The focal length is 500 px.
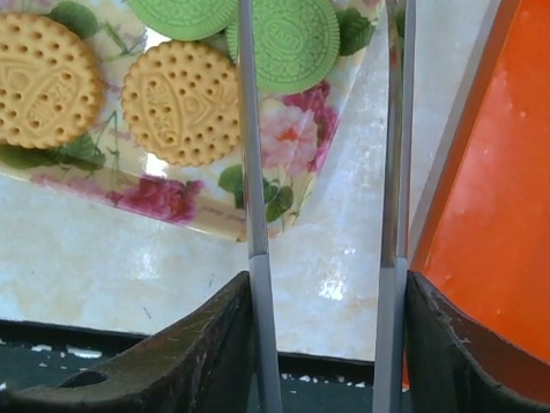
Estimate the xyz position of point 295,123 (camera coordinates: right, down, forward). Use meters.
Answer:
(0.009, -0.035, 0.215)

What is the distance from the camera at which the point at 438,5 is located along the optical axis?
207mm

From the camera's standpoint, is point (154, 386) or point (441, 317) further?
point (441, 317)

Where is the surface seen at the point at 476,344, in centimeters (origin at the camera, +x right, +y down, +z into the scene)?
(3.7, 2.5, 8.6)

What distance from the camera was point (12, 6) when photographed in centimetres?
19.5

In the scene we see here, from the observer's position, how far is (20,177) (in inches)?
7.93

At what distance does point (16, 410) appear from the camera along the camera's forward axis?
43 millimetres

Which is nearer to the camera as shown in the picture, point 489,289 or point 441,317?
point 441,317

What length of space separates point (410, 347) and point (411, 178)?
0.12m

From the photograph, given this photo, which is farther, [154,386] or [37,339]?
[37,339]

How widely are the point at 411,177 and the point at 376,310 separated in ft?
0.23

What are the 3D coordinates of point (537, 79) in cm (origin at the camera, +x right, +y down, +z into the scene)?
(12.1, -5.9, 21.6)

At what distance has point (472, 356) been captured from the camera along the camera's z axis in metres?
0.08

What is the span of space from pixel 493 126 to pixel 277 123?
10.0 cm

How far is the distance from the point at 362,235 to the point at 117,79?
0.406 ft

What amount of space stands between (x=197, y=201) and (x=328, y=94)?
2.82 inches

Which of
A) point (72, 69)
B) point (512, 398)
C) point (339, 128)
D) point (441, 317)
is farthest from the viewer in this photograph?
point (339, 128)

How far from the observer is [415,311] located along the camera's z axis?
4.69 inches

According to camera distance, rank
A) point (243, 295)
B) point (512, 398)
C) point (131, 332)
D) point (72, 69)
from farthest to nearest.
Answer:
point (131, 332) → point (72, 69) → point (243, 295) → point (512, 398)

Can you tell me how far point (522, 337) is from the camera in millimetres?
255

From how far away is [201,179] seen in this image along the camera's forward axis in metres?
0.22

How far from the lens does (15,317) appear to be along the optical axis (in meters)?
0.23

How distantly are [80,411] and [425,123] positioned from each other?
202mm
